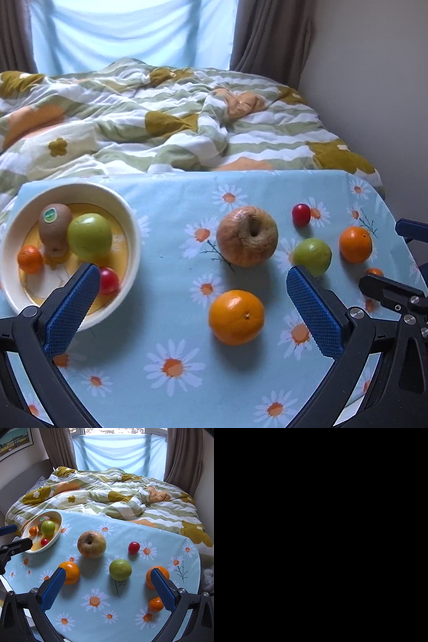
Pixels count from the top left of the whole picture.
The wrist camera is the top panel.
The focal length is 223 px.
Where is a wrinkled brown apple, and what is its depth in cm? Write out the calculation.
Position in the image: (247, 236)
Edge pixels: (238, 208), (256, 265)
Size in the image = √((256 − 238)² + (265 − 208)²) = 60 px
Real size ≈ 6.7 cm
Distance from the camera = focal length × real size / size in the image = 223 × 6.7 / 60 = 24.9 cm
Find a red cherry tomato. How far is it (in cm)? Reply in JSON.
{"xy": [109, 280], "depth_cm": 21.0}
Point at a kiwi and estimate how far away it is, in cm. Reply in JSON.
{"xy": [54, 226], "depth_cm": 22.9}
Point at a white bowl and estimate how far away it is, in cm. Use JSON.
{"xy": [131, 216], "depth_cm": 25.5}
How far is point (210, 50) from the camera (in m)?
1.226
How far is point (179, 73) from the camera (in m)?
1.006
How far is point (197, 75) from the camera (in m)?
0.974
